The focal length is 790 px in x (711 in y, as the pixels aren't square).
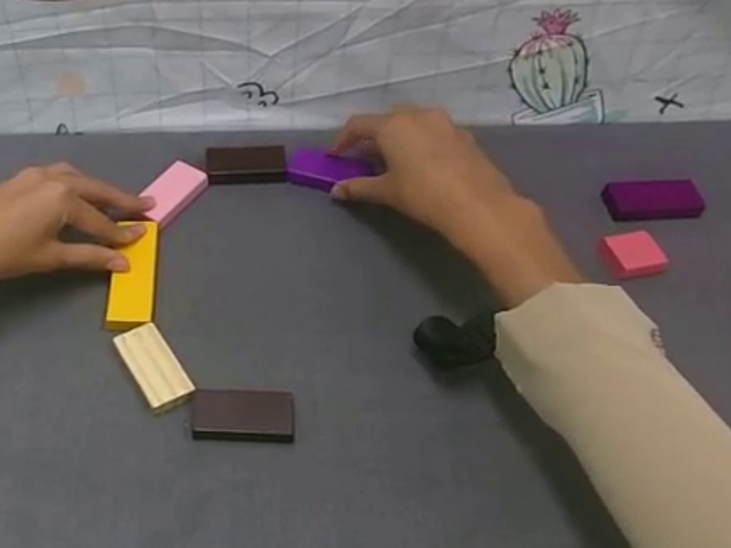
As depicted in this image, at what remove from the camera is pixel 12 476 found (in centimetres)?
44.6

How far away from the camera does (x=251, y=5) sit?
1.795ft

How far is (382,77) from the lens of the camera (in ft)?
2.027

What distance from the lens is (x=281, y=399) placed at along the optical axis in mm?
487

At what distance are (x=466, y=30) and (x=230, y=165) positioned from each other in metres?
0.201

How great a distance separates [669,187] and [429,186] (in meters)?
0.217

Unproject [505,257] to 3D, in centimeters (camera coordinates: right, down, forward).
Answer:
(7.6, -1.1, 47.4)

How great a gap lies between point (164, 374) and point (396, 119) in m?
0.236

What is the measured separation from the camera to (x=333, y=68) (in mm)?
605

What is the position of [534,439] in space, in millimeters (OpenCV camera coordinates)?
(97, 107, 517)

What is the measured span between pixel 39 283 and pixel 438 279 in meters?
0.276

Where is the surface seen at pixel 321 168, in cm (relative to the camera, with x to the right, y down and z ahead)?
(-3.2, -8.8, 60.3)

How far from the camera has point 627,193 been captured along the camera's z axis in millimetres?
622

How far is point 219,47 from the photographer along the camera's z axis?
0.577 meters

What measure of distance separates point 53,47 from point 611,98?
43.0 centimetres

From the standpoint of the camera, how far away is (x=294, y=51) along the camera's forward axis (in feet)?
1.926

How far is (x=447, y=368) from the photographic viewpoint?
50.8 cm
